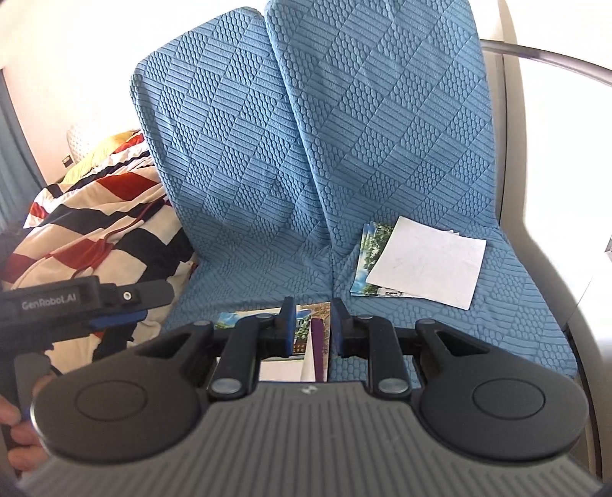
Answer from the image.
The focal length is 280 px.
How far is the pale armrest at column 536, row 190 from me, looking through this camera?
443 mm
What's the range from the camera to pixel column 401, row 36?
360 mm
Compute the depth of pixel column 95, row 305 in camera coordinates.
115 mm
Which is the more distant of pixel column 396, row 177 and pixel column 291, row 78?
pixel column 396, row 177
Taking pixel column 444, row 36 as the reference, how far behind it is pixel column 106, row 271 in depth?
146 mm
